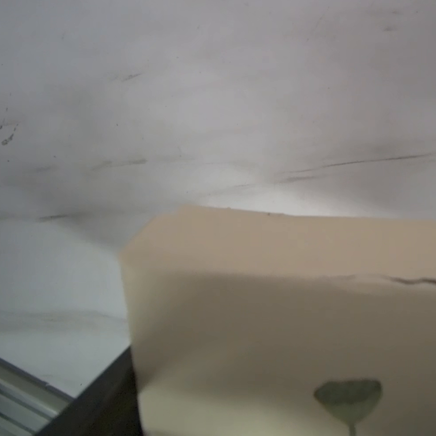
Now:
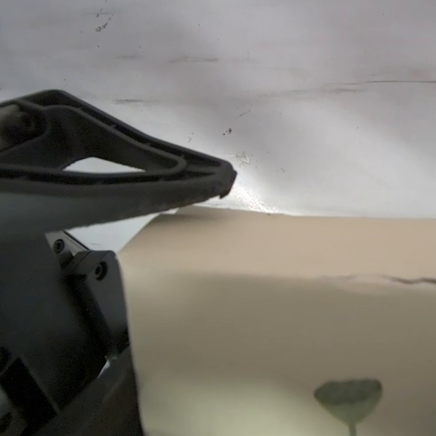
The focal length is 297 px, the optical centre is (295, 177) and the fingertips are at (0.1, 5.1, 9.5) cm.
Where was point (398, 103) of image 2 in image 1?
[364, 186]
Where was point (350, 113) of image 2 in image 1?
[308, 203]
